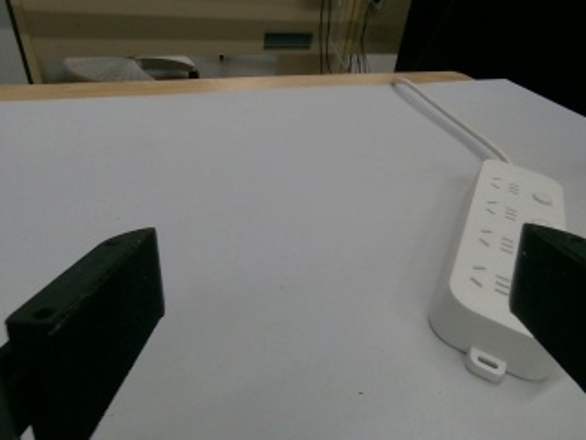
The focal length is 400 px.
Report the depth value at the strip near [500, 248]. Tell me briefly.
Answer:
Somewhere near 0.252 m.
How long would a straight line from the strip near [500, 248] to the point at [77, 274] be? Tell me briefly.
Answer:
Straight line: 0.248 m.
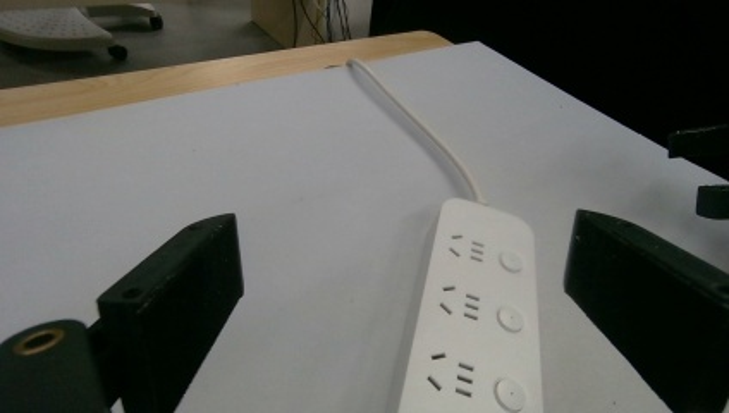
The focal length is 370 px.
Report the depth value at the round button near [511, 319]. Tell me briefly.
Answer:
Somewhere near 0.205 m.
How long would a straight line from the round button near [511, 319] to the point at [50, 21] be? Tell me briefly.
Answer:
Straight line: 1.857 m.
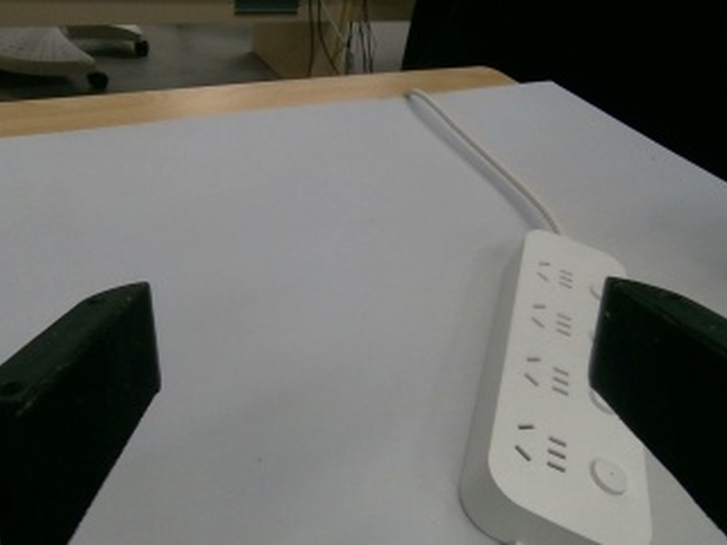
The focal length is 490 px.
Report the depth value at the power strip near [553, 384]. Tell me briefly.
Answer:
Somewhere near 0.244 m.
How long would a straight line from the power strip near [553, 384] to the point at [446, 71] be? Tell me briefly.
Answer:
Straight line: 0.551 m.
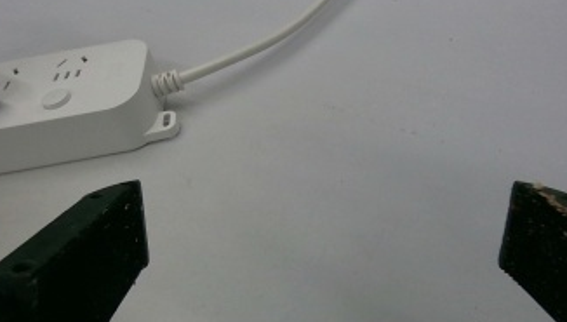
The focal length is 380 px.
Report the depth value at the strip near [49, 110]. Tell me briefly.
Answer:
Somewhere near 0.192 m.
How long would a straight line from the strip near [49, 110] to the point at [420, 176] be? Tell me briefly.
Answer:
Straight line: 0.187 m.
